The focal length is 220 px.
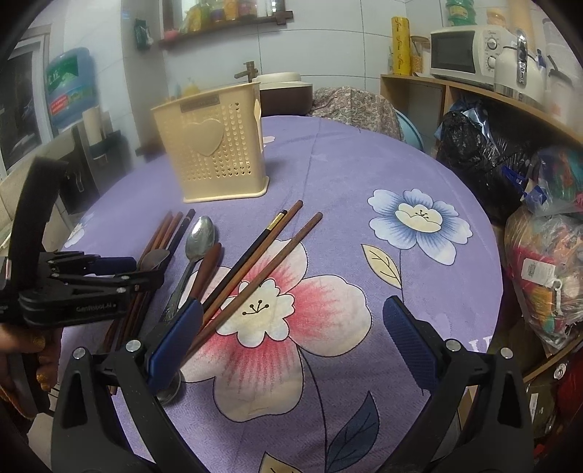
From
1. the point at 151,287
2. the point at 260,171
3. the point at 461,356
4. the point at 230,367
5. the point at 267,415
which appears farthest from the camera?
the point at 260,171

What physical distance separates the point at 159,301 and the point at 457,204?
38.9 cm

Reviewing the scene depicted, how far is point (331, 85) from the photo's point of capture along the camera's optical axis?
106.0 cm

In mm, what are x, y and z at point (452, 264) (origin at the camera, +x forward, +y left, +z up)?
(184, -163, -30)

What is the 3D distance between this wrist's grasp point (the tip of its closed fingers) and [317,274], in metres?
0.069

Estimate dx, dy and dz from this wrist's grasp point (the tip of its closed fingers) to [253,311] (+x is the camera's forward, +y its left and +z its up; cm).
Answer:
(4.2, 3.3, -2.5)

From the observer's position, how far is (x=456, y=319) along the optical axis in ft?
0.460

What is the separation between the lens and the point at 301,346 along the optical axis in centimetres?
14.5

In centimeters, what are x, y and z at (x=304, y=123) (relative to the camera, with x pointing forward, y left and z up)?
(57.4, -3.3, 31.3)

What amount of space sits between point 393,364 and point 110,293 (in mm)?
192

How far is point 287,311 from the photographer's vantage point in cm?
16.9

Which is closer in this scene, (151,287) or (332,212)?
(151,287)

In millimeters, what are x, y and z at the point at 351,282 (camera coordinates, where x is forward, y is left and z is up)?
(186, -51, -41)

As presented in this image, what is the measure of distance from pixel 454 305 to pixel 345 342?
4.13 inches

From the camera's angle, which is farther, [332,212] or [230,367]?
[332,212]

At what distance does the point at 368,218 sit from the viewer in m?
0.252

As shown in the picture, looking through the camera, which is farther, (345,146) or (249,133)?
(345,146)

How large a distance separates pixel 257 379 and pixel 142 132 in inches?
46.33

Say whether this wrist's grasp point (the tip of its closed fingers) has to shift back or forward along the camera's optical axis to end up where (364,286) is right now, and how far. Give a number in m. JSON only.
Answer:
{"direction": "forward", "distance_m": 0.051}

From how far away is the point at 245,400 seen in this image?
115 mm

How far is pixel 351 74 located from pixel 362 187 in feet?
3.704

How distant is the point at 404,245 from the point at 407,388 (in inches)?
5.63

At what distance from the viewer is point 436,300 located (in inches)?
6.22

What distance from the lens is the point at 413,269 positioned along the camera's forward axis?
0.187 m

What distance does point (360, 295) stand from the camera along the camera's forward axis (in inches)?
6.86

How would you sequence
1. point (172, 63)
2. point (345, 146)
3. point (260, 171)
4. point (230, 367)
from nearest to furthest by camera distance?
point (230, 367) → point (260, 171) → point (345, 146) → point (172, 63)

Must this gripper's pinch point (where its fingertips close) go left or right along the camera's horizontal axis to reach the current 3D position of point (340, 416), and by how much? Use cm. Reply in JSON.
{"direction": "right", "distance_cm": 2.9}
